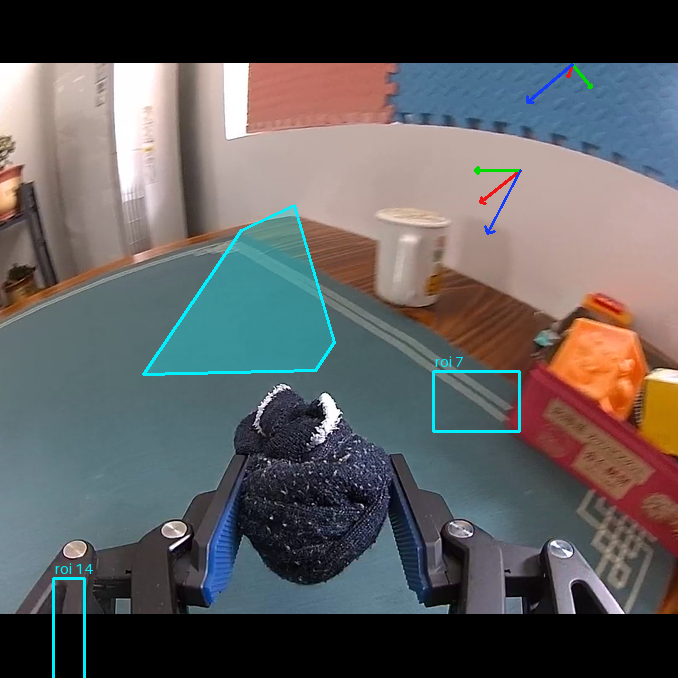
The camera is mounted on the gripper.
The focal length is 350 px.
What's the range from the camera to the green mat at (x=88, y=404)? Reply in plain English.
Somewhere near 248 millimeters.
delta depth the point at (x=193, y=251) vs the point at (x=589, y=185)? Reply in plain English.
268 millimeters behind.
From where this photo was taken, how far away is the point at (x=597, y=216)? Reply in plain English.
325 millimeters, roughly.
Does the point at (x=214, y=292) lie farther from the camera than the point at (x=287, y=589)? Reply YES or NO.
YES
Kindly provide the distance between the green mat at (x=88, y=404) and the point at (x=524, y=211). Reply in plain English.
About 557 millimeters, straight-line.
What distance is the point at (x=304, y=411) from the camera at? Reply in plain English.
I'd say 121 millimeters.
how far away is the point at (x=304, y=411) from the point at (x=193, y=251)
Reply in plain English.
It's about 562 millimeters.
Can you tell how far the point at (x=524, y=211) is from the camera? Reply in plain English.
Maybe 408 millimeters.
